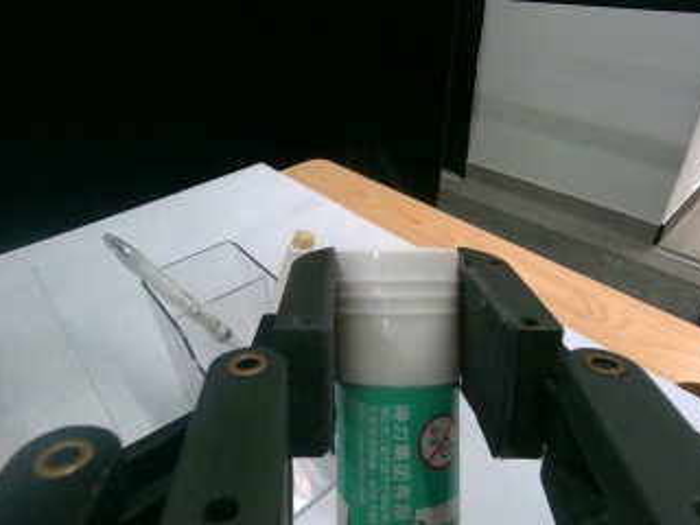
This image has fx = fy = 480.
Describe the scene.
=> A black gripper holds a green tube with a white cap above a wooden table covered in white paper. Behind it is a clear container with a pen resting in it. The background has a large black area on the left and a pale wall with grey flooring on the right.
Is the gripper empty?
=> No, it is holding a green tube with a white cap.
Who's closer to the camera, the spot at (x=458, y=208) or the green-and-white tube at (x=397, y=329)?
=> The green-and-white tube at (x=397, y=329)
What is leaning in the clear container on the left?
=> A clear pen
